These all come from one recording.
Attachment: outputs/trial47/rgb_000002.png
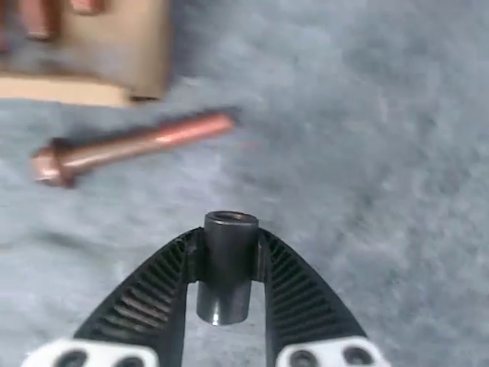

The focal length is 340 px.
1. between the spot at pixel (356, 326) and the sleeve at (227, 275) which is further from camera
sleeve at (227, 275)
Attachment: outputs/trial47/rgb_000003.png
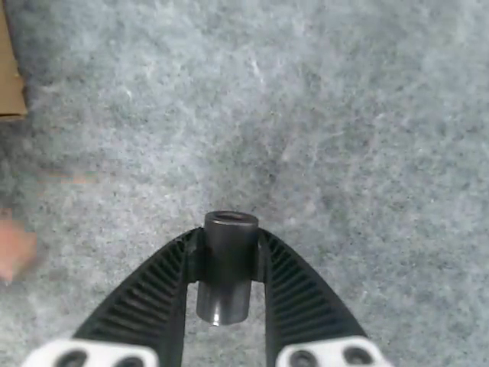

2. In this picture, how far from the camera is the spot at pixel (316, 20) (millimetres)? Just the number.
128
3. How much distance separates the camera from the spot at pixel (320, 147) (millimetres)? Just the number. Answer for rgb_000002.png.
144
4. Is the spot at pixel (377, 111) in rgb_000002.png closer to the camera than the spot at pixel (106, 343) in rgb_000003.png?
No
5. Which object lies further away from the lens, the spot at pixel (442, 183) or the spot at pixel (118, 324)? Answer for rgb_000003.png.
spot at pixel (442, 183)
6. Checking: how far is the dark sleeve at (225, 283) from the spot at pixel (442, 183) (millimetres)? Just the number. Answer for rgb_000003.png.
94
